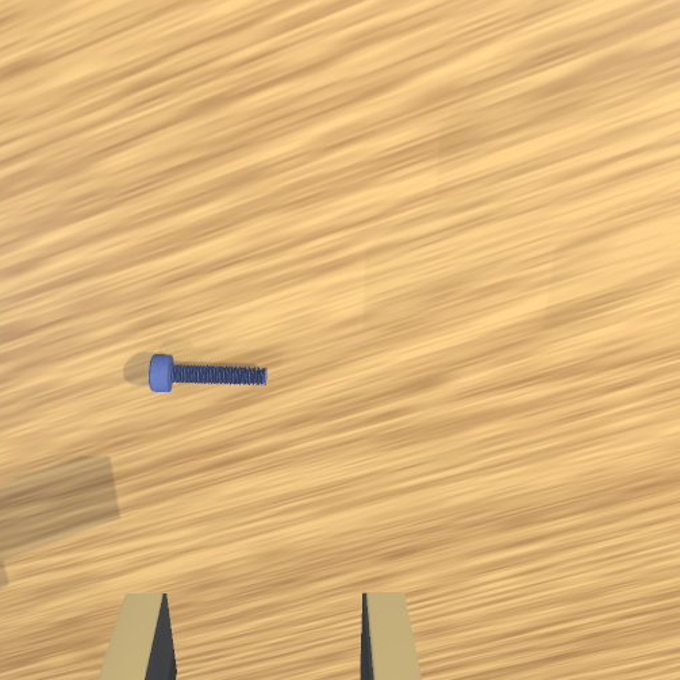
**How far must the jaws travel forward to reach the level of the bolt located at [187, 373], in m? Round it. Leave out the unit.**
0.07

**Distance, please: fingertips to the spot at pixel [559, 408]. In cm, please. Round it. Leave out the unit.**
10

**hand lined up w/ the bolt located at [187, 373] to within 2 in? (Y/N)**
Y

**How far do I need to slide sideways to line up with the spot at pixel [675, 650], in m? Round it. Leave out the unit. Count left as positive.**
-0.13

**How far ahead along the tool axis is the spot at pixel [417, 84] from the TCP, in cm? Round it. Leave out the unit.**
7

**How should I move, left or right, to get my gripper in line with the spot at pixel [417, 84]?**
right

